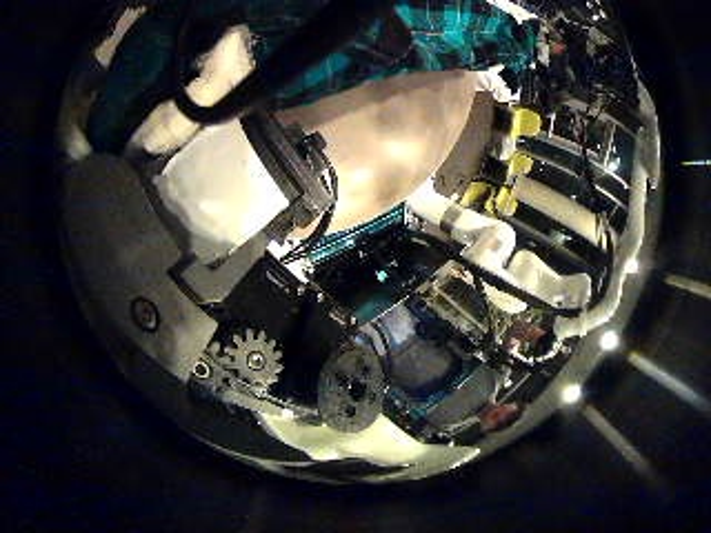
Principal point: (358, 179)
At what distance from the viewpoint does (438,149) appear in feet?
1.365

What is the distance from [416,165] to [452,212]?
0.172 meters

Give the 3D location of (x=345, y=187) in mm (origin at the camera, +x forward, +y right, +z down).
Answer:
(303, -23, 14)

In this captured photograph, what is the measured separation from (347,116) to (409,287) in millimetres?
403

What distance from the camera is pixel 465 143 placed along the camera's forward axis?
6.266 feet

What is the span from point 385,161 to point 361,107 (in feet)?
0.383

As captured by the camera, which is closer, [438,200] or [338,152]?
[338,152]

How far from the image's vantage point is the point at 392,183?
0.363 meters

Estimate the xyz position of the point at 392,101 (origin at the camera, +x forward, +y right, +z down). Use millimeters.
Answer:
(287, 62, -144)

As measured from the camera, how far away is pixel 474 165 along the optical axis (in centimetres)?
229.3

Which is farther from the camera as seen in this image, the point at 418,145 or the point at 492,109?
the point at 492,109

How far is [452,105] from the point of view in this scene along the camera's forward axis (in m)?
0.387

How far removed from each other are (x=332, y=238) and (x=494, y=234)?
15.70 inches

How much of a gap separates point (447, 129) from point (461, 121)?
0.075 meters

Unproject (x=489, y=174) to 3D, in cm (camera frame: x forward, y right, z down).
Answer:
(263.9, 246.8, -10.1)

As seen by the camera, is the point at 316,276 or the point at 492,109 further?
the point at 492,109

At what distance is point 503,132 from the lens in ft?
6.921

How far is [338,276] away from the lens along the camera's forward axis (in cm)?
47.8

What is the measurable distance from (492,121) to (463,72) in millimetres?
2717

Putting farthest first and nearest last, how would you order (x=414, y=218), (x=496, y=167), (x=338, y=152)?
(x=496, y=167)
(x=414, y=218)
(x=338, y=152)

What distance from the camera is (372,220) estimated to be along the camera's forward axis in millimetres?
472

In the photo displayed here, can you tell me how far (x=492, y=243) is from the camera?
29.4 centimetres

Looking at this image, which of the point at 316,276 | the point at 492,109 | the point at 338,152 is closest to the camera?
the point at 338,152
